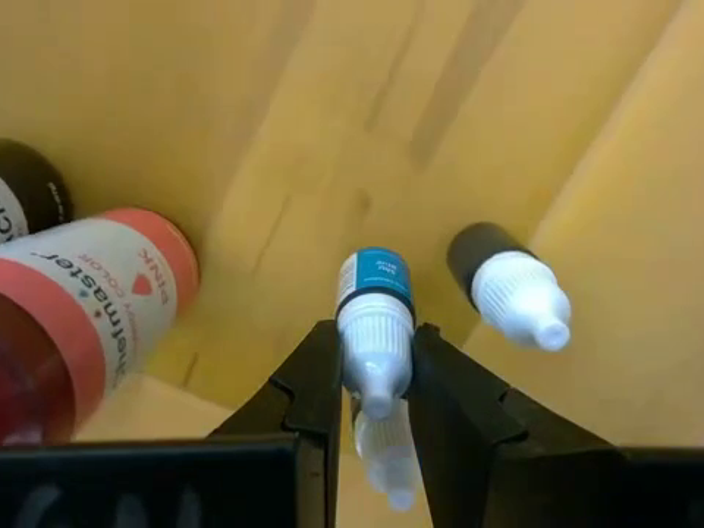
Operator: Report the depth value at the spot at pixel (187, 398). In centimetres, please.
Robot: 14.8 centimetres
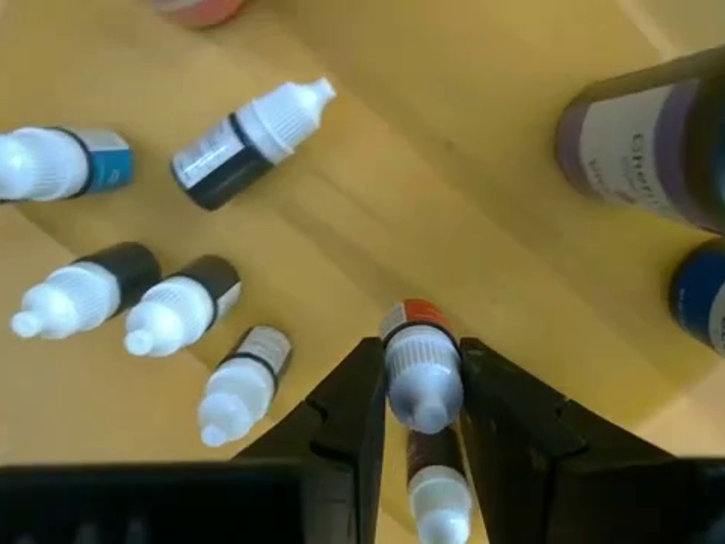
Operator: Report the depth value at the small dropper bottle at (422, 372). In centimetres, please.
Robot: 9.7 centimetres
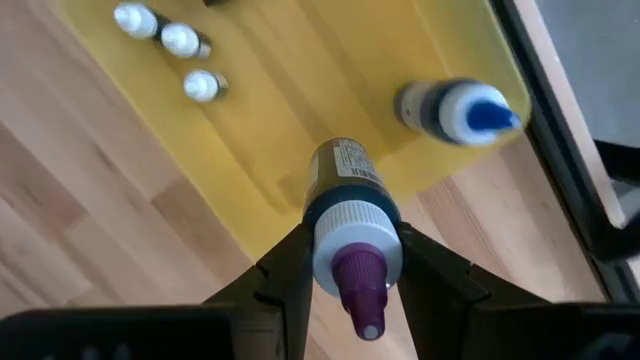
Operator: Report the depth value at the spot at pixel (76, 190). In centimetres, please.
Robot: 25.7 centimetres
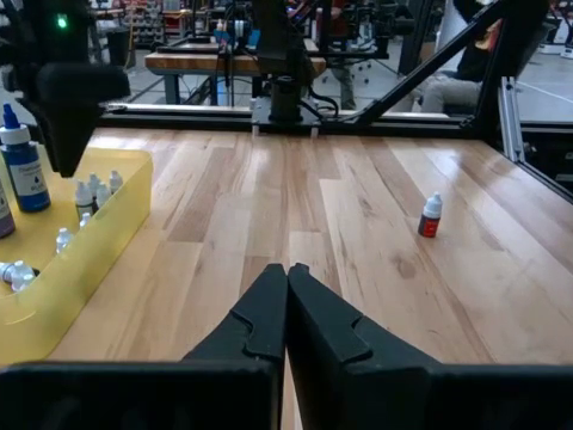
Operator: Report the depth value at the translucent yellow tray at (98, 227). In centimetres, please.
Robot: 31.7 centimetres
